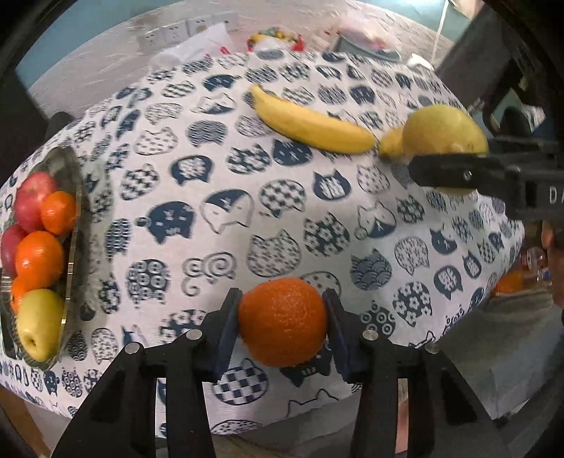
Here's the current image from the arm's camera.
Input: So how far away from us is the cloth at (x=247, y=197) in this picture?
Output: roughly 17.9cm
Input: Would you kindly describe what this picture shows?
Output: Black robotic grippers reach over a table covered in a white cloth with dark animal-shaped prints, one holding an orange fruit and another near a yellow fruit at the right, with a banana on the cloth and a bowl of assorted fruit on the left.
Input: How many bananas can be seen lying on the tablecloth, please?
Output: There is one banana on the tablecloth.
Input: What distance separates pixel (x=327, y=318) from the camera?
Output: roughly 9.6cm
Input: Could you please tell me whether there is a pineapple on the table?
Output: No, there isn't.
